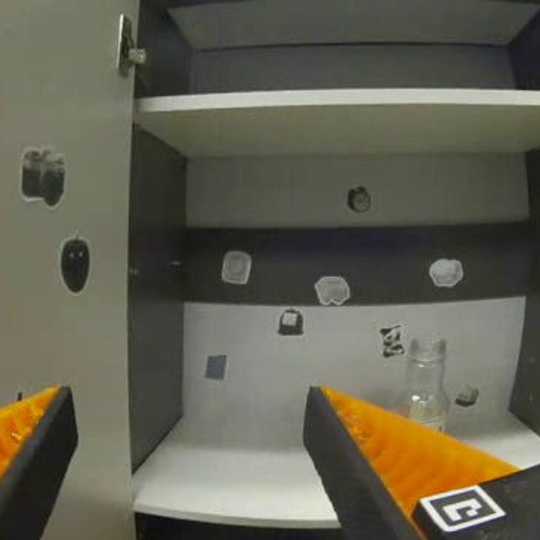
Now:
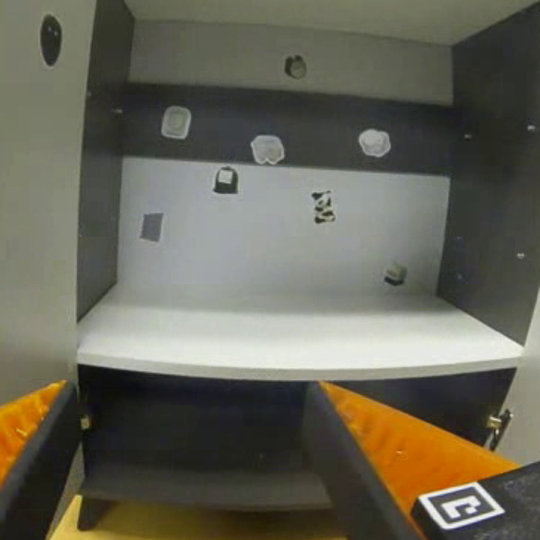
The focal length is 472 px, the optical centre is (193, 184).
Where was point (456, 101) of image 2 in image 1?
[532, 214]
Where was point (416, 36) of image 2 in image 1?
[485, 148]
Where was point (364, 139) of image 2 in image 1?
[435, 270]
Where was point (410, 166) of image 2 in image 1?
[483, 291]
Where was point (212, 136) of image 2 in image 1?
[274, 280]
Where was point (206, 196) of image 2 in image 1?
[270, 337]
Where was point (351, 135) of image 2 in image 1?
[421, 267]
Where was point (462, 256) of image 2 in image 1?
[536, 377]
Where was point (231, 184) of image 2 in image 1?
[296, 325]
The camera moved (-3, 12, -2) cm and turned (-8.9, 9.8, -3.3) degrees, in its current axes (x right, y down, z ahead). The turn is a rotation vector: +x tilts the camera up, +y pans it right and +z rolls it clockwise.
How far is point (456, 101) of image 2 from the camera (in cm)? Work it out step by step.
In image 1: (532, 214)
Lens distortion: too large to triangulate
Depth by eye ≈ 60.1 cm
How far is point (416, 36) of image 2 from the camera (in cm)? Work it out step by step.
In image 1: (485, 148)
Lens distortion: too large to triangulate
Depth by eye ≈ 58.8 cm
